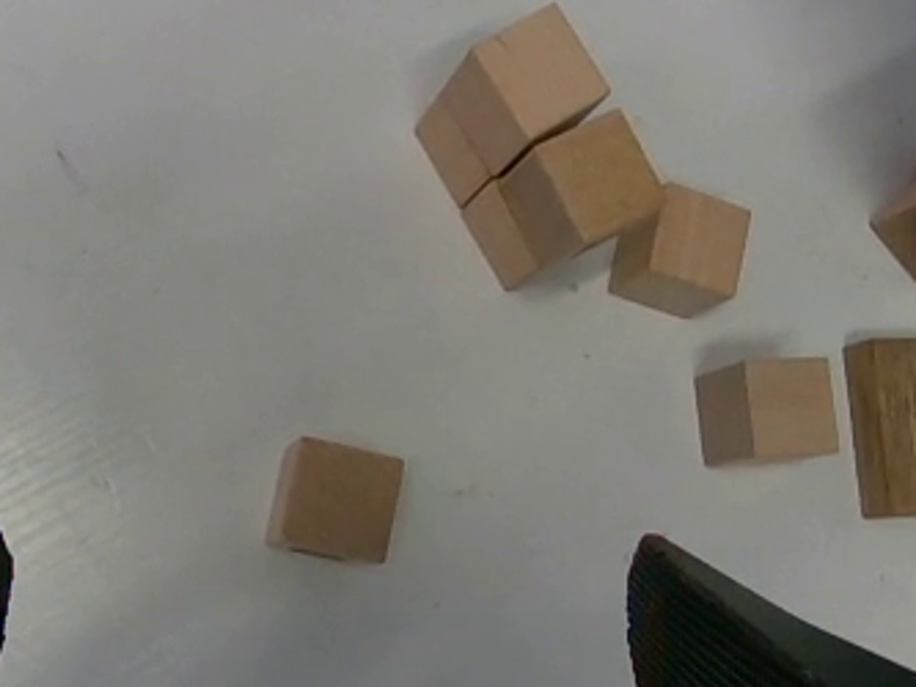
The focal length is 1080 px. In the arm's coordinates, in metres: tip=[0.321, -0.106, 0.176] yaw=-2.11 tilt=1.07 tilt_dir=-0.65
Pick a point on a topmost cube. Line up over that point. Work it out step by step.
Topmost cube: pixel (526, 83)
Spot straight below the gripper: (218, 580)
Error right in the image ≈ 0.073 m
Error up in the image ≈ 0.132 m
Image right, in the arm's axes = (cos(yaw), sin(yaw)) = (cos(-2.11), sin(-2.11)) = (-0.513, -0.858)
Image up, in the arm's axes = (-sin(yaw), cos(yaw)) = (0.858, -0.513)
Move = error right · image right + error up · image up = 0.073 · (-0.513, -0.858) + 0.132 · (0.858, -0.513) = (0.076, -0.130) m
New position = tip + move = (0.321, -0.106) + (0.076, -0.130) = (0.397, -0.236) m
Distance to move = √(0.076² + (-0.130)²) = 0.151 m
Lined up already (within 0.02 m)? 0.151 ≥ 0.02, so no
